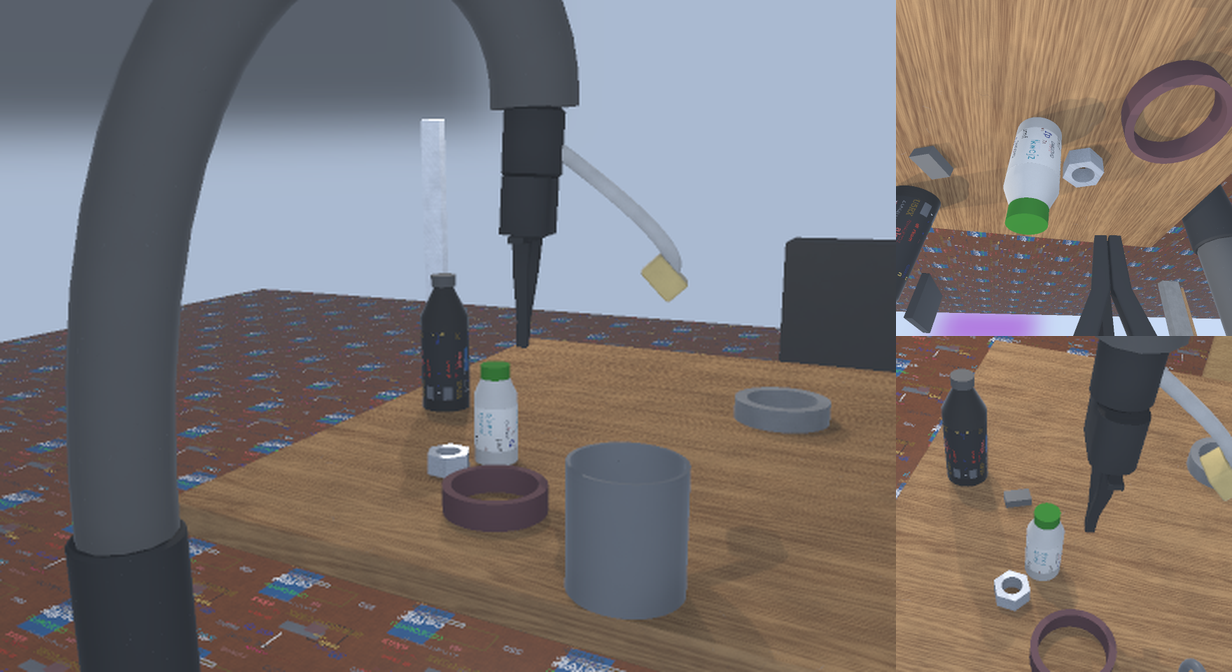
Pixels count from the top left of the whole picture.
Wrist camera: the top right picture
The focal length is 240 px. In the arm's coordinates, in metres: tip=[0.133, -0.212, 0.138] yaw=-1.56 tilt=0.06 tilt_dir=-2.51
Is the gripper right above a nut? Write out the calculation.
Nut: at (1083, 174)
Going straight down, the gripper lands at: (1092, 100)
Gap right in the image ≈ -0.006 m
Gap up in the image ≈ -0.088 m
Image right, in the arm's axes = (cos(yaw), sin(yaw)) = (cos(-1.56), sin(-1.56)) = (0.011, -1.000)
Image up, in the arm's axes = (-sin(yaw), cos(yaw)) = (1.000, 0.011)
Move = gap right · image right + gap up · image up = -0.006 · (0.011, -1.000) + (-0.088) · (1.000, 0.011) = (-0.088, 0.005) m
Target = tip + move = (0.133, -0.212) + (-0.088, 0.005) = (0.045, -0.207) m
Distance to move = √((-0.088)² + 0.005²) = 0.088 m
Lined up (within 0.02 m)? 0.088 ≥ 0.02, so no
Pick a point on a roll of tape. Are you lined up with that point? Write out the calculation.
Roll of tape: at (1196, 138)
Going straight down, the gripper lands at: (1092, 100)
Gap right in the image ≈ 0.102 m
Gap up in the image ≈ -0.033 m
Image right, in the arm's axes = (cos(yaw), sin(yaw)) = (cos(-1.56), sin(-1.56)) = (0.011, -1.000)
Image up, in the arm's axes = (-sin(yaw), cos(yaw)) = (1.000, 0.011)
Move = gap right · image right + gap up · image up = 0.102 · (0.011, -1.000) + (-0.033) · (1.000, 0.011) = (-0.032, -0.102) m
Target = tip + move = (0.133, -0.212) + (-0.032, -0.102) = (0.101, -0.314) m
Distance to move = √((-0.032)² + (-0.102)²) = 0.107 m
Lined up (within 0.02 m)? 0.107 ≥ 0.02, so no
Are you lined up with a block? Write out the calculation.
Block: at (931, 162)
Going straight down, the gripper lands at: (1092, 100)
Gap right in the image ≈ -0.162 m
Gap up in the image ≈ -0.065 m
Image right, in the arm's axes = (cos(yaw), sin(yaw)) = (cos(-1.56), sin(-1.56)) = (0.011, -1.000)
Image up, in the arm's axes = (-sin(yaw), cos(yaw)) = (1.000, 0.011)
Move = gap right · image right + gap up · image up = -0.162 · (0.011, -1.000) + (-0.065) · (1.000, 0.011) = (-0.067, 0.161) m
Target = tip + move = (0.133, -0.212) + (-0.067, 0.161) = (0.066, -0.051) m
Distance to move = √((-0.067)² + 0.161²) = 0.174 m
Lined up (within 0.02 m)? 0.174 ≥ 0.02, so no
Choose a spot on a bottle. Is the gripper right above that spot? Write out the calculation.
Bottle: at (1033, 175)
Going straight down, the gripper lands at: (1092, 100)
Gap right in the image ≈ -0.046 m
Gap up in the image ≈ -0.019 m
Image right, in the arm's axes = (cos(yaw), sin(yaw)) = (cos(-1.56), sin(-1.56)) = (0.011, -1.000)
Image up, in the arm's axes = (-sin(yaw), cos(yaw)) = (1.000, 0.011)
Move = gap right · image right + gap up · image up = -0.046 · (0.011, -1.000) + (-0.019) · (1.000, 0.011) = (-0.020, 0.046) m
Target = tip + move = (0.133, -0.212) + (-0.020, 0.046) = (0.113, -0.166) m
Distance to move = √((-0.020)² + 0.046²) = 0.050 m
Lined up (within 0.02 m)? 0.050 ≥ 0.02, so no
